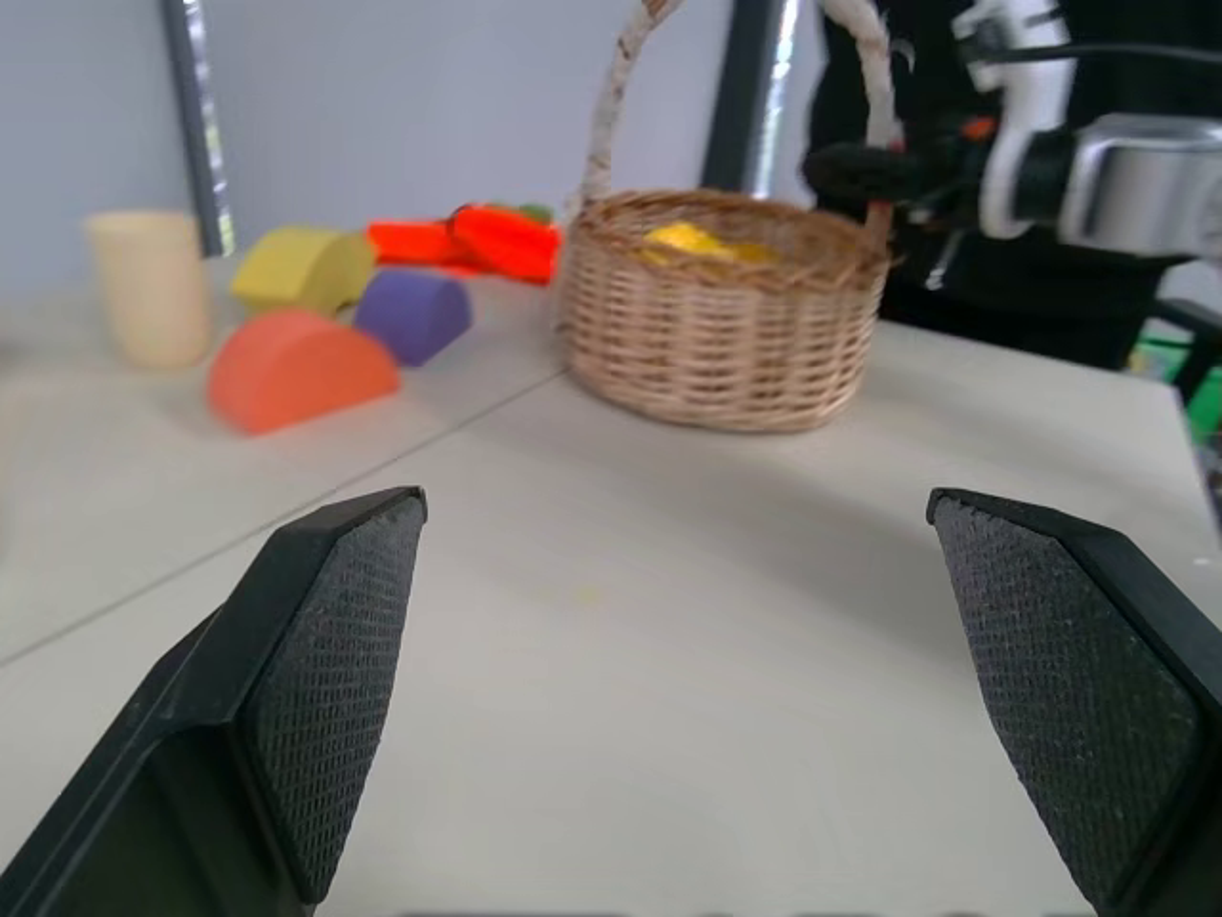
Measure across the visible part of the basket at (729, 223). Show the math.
True size ≈ 19.7 cm
Opposite edges: (582, 189), (888, 261)
Size in pixels = √((888 - 582)² + (261 - 189)²) = 314 px
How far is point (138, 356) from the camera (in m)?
0.487
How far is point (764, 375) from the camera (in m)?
0.436
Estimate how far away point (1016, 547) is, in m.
0.080
